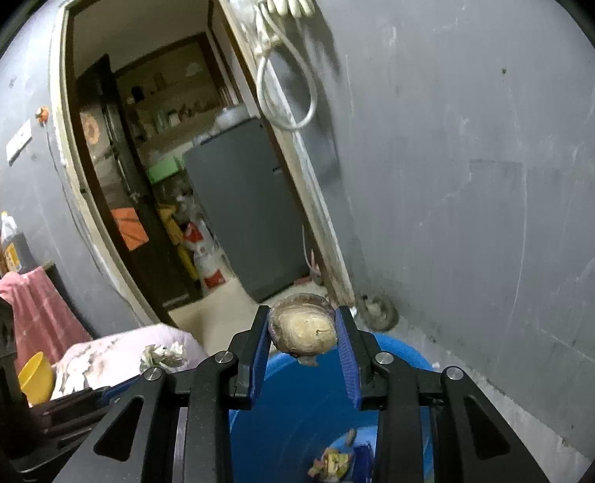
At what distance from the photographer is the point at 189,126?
5.500ft

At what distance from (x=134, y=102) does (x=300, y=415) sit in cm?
231.1

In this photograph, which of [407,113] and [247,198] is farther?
[247,198]

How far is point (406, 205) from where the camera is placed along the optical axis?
0.546 metres

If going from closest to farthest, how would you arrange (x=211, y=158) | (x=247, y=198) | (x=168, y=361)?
(x=168, y=361) → (x=211, y=158) → (x=247, y=198)

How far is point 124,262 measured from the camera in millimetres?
672

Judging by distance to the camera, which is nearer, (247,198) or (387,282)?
(387,282)

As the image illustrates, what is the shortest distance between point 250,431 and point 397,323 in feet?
2.296

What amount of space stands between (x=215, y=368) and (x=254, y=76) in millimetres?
845

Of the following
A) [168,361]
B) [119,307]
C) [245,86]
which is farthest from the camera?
[245,86]

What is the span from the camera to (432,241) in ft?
1.668

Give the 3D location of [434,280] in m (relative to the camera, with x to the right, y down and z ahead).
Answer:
(0.360, 0.099, 0.550)

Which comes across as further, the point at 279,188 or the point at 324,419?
the point at 279,188

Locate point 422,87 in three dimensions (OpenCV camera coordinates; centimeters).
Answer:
(22.7, -28.6, 32.5)

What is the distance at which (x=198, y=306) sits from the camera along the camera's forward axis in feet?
4.809

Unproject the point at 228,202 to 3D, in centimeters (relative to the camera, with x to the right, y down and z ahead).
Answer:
(-31.2, -17.8, 104.7)

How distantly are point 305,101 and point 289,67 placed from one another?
13.6 cm

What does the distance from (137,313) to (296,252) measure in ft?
2.646

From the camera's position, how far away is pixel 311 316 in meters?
0.107

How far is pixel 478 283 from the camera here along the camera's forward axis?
399 millimetres

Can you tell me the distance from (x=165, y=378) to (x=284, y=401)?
321 millimetres

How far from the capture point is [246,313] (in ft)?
3.958

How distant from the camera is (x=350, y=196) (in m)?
0.789
